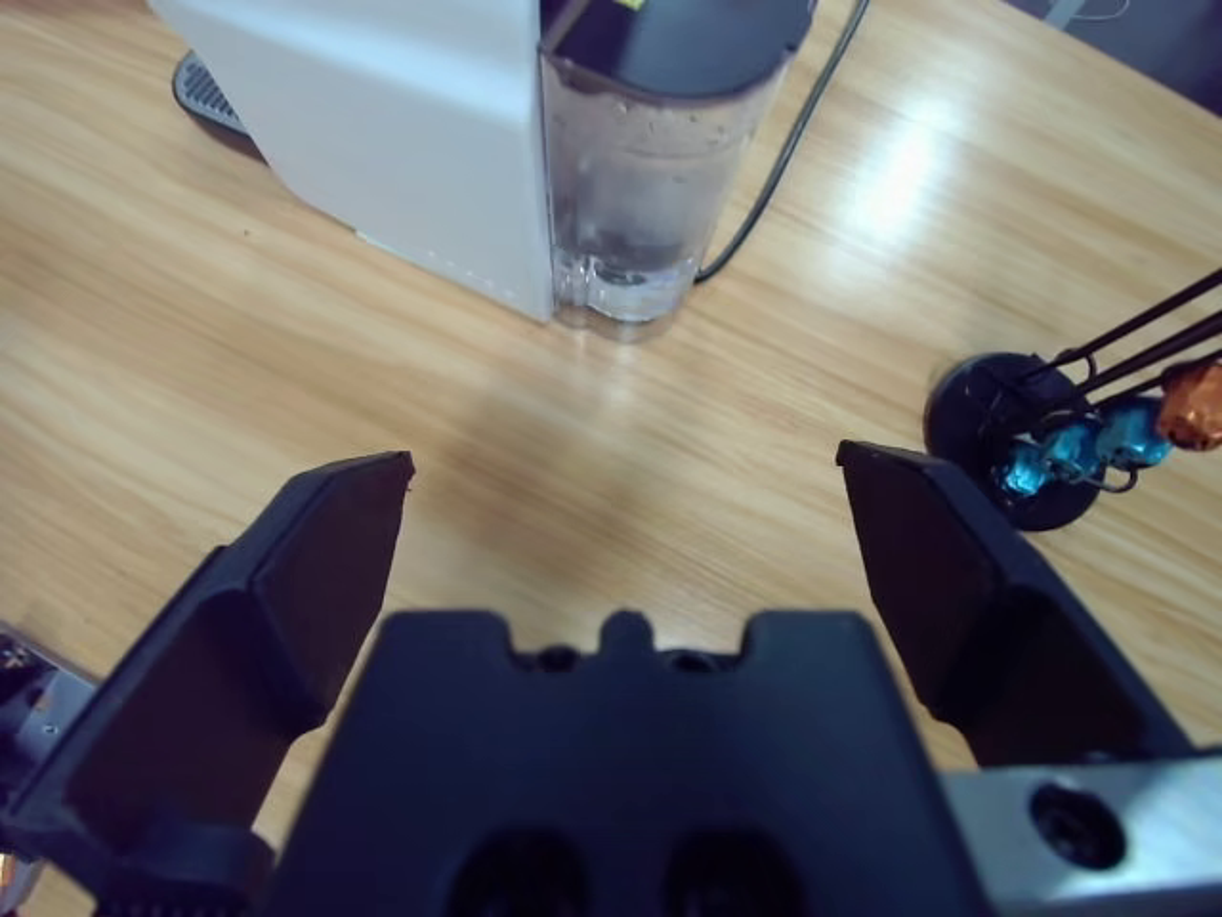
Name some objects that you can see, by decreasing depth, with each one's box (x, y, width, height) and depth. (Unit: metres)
black capsule holder: [924, 269, 298, 262], 0.334 m
blue coffee capsule: [995, 441, 57, 58], 0.298 m
blue coffee capsule: [1041, 420, 61, 63], 0.269 m
blue coffee capsule: [1096, 397, 76, 75], 0.239 m
white coffee machine: [151, 0, 662, 325], 0.215 m

